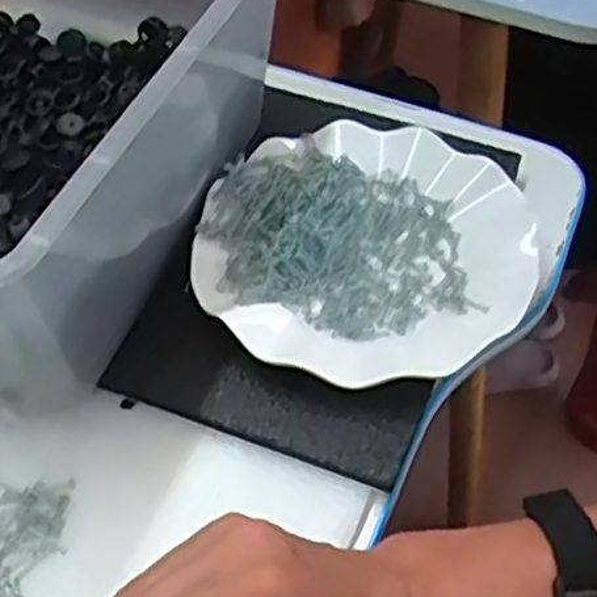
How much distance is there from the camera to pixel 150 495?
42.4 centimetres

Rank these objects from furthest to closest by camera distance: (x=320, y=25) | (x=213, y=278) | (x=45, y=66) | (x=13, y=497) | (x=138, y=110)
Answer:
(x=320, y=25), (x=45, y=66), (x=213, y=278), (x=13, y=497), (x=138, y=110)

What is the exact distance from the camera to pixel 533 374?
4.088 ft

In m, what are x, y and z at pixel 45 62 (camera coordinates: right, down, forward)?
(-0.166, -0.157, 0.590)

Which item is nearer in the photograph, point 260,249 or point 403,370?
point 403,370

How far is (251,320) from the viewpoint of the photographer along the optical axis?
0.447 metres

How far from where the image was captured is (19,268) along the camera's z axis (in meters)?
0.315

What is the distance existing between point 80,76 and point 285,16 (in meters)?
0.879

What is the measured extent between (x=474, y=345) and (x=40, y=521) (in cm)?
22.1

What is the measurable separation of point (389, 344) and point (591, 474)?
92.0 cm

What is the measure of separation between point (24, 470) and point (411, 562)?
0.623 feet

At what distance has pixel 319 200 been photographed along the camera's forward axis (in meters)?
0.499

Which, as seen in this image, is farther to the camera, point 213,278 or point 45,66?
point 45,66

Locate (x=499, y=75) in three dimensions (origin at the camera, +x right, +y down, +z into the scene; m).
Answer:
(0.167, -0.185, 0.702)

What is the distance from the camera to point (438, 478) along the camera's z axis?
1.187m

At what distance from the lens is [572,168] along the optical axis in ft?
1.871

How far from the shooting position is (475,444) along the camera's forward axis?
947mm

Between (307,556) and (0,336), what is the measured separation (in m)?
0.154

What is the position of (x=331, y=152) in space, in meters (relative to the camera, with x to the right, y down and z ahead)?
(0.021, -0.088, 0.523)

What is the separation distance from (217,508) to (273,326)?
0.308ft

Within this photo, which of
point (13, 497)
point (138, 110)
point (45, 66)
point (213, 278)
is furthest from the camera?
point (45, 66)

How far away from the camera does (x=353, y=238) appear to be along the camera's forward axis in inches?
19.36

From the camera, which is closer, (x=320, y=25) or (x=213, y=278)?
(x=213, y=278)
